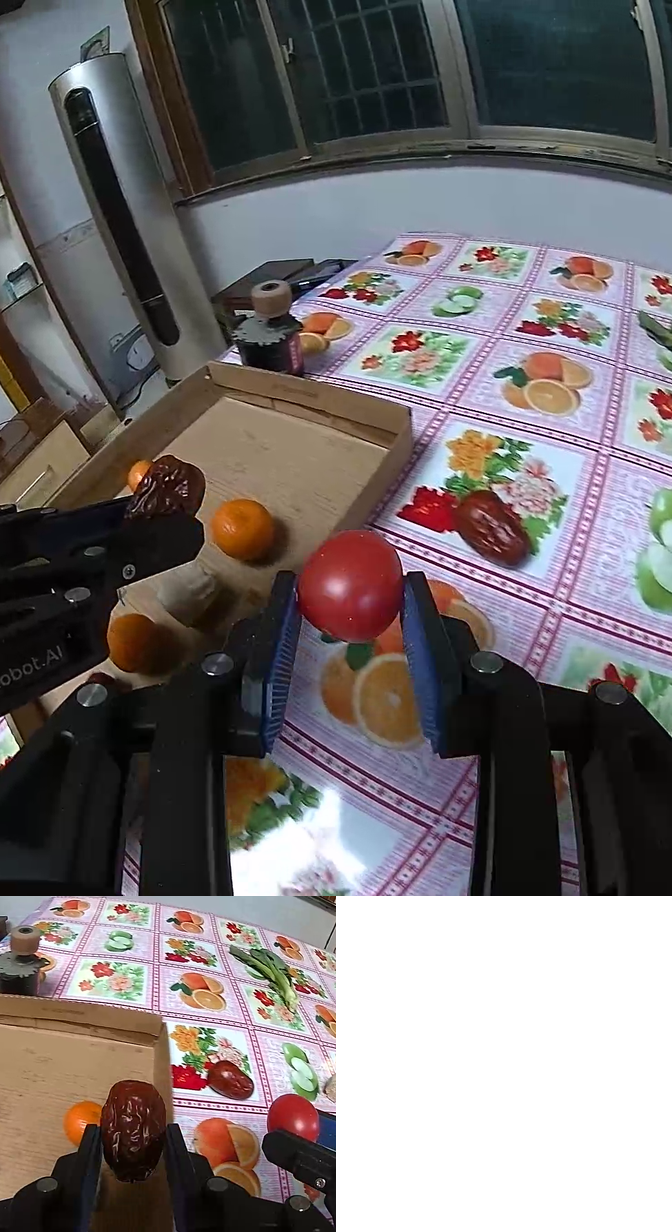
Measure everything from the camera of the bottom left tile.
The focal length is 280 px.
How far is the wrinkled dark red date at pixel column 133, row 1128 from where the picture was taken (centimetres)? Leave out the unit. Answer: 10.8
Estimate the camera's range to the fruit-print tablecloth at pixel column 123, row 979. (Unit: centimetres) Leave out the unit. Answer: 36.5
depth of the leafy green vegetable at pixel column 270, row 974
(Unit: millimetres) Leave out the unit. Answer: 410
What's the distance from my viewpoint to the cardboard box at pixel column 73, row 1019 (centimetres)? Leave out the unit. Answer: 26.6
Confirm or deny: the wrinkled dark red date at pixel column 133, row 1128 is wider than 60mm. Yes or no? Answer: No
